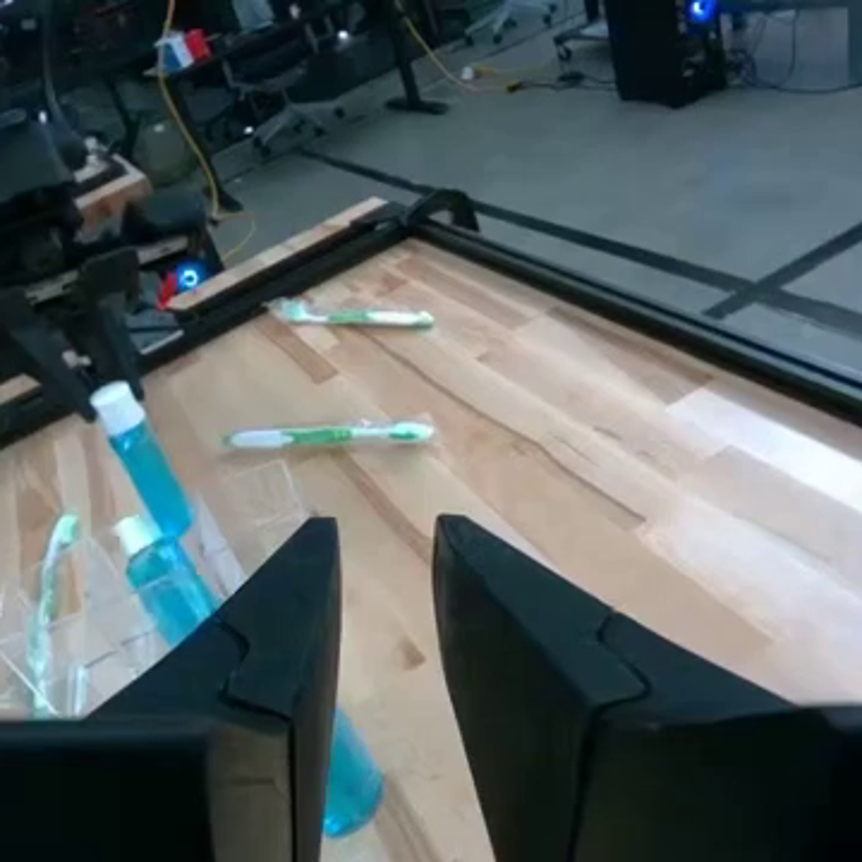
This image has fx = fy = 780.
In which lateral direction, left or right, does the toothbrush at pixel (403,432) sit relative to the gripper? Answer: Easy: right.
The white cap at pixel (116,403) sideways from the fingers: how far? Report lengths in centimeters. Answer: Maybe 11.7cm to the left.
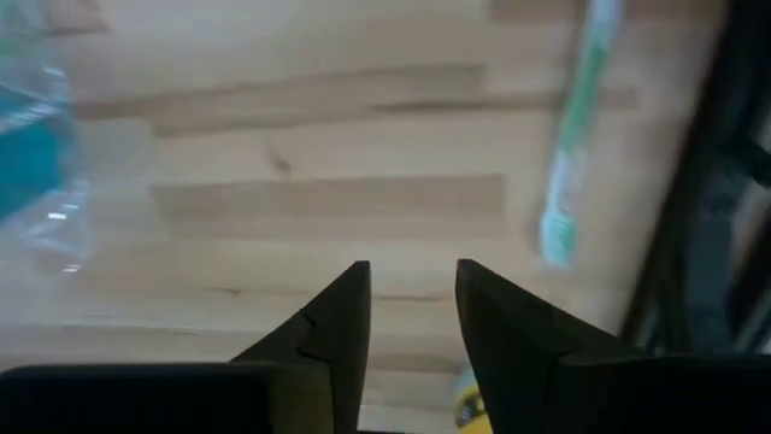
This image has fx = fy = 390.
In which lateral direction, left or right, does the black frame rail at pixel (700,309) sit relative to the gripper? Answer: Easy: right.
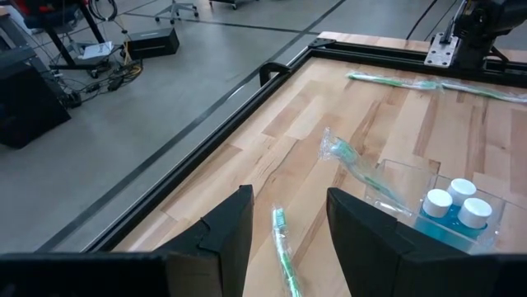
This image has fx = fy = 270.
In which lateral direction, left or right, does the white round cap at pixel (462,189) sit relative to the gripper? Answer: Easy: right.
